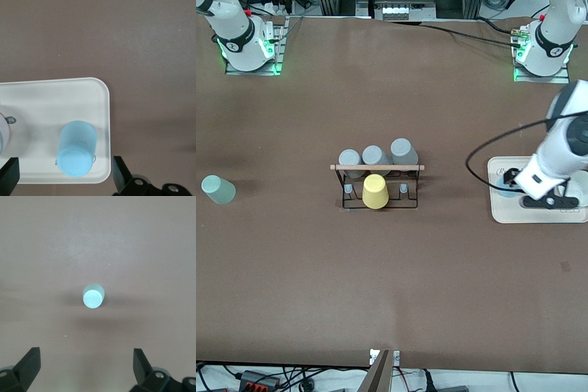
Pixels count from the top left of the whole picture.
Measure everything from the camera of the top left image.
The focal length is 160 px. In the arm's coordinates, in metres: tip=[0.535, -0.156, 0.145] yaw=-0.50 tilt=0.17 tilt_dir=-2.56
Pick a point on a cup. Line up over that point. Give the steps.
Cup: pixel (76, 149)
Spot straight below the gripper: (77, 113)
Offset right in the image ≈ 0.004 m
Offset up in the image ≈ -0.024 m
Image right, in the arm's axes = (cos(yaw), sin(yaw)) = (cos(-0.50), sin(-0.50)) = (0.878, -0.479)
Image up, in the arm's axes = (-sin(yaw), cos(yaw)) = (0.479, 0.878)
Move = offset right × image right + offset up × image up = 0.004 × (0.878, -0.479) + (-0.024) × (0.479, 0.878) = (-0.008, -0.023) m
New position = tip + move = (0.535, -0.156) + (-0.008, -0.023) = (0.527, -0.179) m
Length of the move = √((-0.008)² + (-0.023)²) = 0.024 m
Already lined up (within 0.02 m)? 0.024 ≥ 0.02, so no
